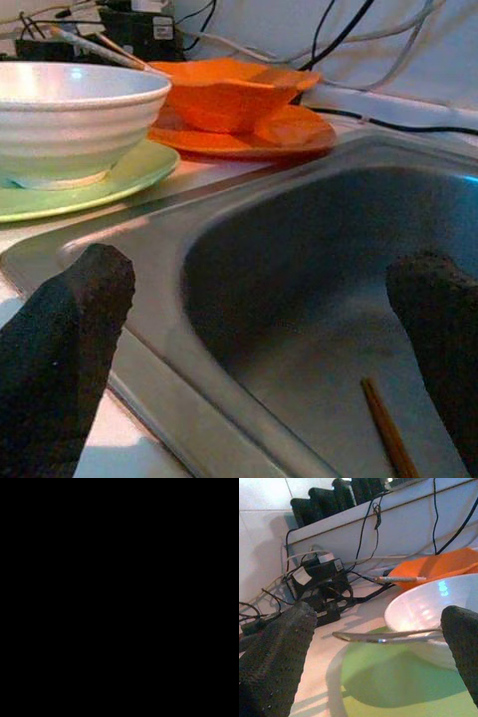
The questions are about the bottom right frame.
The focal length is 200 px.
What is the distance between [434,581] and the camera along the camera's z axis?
266 millimetres

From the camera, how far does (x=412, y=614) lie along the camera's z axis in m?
0.248

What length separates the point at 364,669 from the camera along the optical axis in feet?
0.784

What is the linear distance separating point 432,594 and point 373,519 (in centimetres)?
39.0

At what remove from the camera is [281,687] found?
6.6 cm

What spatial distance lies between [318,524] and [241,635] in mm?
402

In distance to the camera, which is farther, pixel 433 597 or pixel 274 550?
pixel 274 550

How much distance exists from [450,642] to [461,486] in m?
0.500

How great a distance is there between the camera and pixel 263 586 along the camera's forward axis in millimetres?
641

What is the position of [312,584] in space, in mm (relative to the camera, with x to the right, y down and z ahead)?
(-136, -37, 599)

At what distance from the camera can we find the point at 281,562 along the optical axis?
28.20 inches

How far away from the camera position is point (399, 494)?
20.26 inches

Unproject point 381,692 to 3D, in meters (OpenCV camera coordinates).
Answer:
(0.023, 0.095, 0.200)

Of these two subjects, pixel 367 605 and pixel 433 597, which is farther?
pixel 367 605

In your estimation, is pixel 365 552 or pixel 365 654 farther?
pixel 365 552

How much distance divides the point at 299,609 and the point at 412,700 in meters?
0.144

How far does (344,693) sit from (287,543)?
639 millimetres

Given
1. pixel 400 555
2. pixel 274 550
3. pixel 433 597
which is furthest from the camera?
pixel 274 550

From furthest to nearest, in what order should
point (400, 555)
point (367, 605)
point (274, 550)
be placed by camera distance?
1. point (274, 550)
2. point (400, 555)
3. point (367, 605)

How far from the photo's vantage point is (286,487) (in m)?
0.786

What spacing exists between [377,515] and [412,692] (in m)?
0.451

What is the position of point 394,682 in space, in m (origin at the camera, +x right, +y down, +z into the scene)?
(0.037, 0.088, 0.206)

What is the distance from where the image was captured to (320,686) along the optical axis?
25.4 cm
